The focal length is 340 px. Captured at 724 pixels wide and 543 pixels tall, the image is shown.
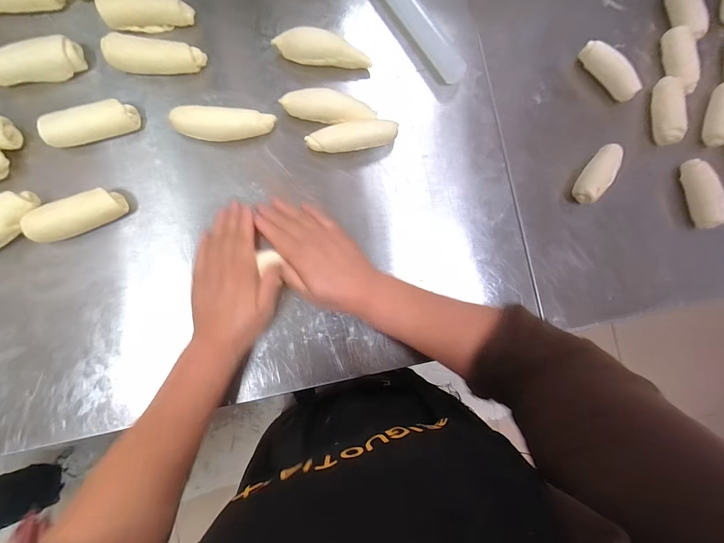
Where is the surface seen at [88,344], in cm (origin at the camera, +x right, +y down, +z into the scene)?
(-29.3, 7.8, 36.1)

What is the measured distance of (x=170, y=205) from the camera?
38.6 cm

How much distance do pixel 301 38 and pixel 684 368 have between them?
598 millimetres

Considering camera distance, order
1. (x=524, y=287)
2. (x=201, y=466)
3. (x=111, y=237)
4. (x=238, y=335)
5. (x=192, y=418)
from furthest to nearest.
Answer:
(x=201, y=466) > (x=524, y=287) > (x=111, y=237) > (x=238, y=335) > (x=192, y=418)

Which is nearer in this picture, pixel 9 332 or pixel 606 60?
pixel 9 332

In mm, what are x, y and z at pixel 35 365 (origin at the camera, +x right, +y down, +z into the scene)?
(-342, 98, 353)

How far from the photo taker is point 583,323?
17.06 inches

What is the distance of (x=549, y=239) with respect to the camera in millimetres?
444

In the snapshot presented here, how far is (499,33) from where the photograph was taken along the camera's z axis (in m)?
0.461

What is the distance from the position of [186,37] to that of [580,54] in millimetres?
521

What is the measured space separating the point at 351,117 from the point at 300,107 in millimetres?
61

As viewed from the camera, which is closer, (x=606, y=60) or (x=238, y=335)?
(x=238, y=335)

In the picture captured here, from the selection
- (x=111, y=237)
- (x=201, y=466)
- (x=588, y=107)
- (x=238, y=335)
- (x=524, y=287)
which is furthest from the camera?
(x=201, y=466)

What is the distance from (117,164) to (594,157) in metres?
0.590

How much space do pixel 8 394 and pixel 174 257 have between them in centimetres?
21.0

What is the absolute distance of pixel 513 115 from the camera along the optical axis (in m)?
0.455

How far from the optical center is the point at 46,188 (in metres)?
0.380

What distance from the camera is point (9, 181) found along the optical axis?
1.214 ft

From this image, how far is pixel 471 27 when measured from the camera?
1.511 feet

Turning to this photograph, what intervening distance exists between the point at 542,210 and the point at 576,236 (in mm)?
63

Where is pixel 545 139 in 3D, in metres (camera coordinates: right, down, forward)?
(0.246, -0.177, 0.453)

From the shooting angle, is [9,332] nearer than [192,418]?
No

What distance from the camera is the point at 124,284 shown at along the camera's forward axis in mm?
371
